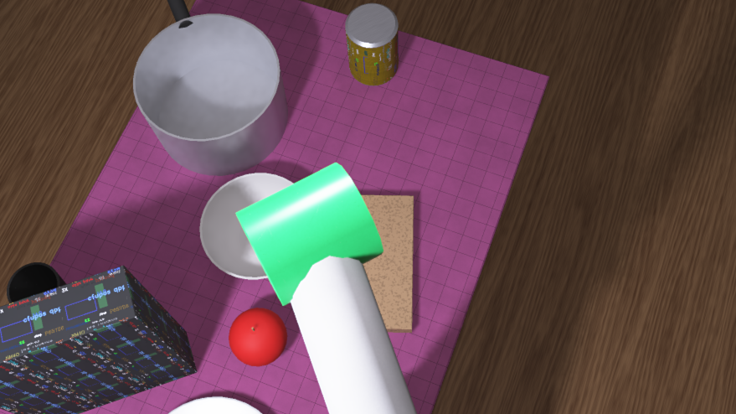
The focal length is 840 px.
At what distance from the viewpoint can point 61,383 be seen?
94.9cm

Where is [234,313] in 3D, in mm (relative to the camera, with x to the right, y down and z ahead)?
(-179, 143, 1126)

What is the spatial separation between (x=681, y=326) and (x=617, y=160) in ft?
1.42

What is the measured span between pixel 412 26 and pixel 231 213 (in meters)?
1.23

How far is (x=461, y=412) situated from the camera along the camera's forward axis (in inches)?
73.24

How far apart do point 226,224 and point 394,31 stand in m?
0.35

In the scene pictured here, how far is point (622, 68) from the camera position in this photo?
85.98 inches

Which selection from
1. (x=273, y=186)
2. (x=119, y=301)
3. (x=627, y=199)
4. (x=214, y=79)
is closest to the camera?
(x=119, y=301)

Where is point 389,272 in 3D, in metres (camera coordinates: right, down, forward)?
(0.029, 0.088, 1.120)

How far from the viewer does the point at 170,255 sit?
45.75 inches

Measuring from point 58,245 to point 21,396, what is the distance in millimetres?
1171

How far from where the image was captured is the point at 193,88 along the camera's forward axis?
4.131 ft

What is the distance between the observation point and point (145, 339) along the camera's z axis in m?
0.91

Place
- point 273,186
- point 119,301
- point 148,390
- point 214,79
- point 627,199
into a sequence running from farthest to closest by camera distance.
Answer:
1. point 627,199
2. point 214,79
3. point 273,186
4. point 148,390
5. point 119,301

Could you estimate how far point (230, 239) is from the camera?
1.16 metres

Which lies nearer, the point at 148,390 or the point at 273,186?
the point at 148,390

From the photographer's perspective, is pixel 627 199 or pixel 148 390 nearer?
pixel 148 390

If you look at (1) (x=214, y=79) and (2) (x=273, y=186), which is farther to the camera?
(1) (x=214, y=79)

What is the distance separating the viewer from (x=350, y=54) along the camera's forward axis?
120.3cm

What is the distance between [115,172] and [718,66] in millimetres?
1628

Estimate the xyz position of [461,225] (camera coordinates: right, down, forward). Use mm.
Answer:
(130, 25, 1164)

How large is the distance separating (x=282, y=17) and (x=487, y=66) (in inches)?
12.90

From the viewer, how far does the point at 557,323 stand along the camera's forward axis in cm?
193.1
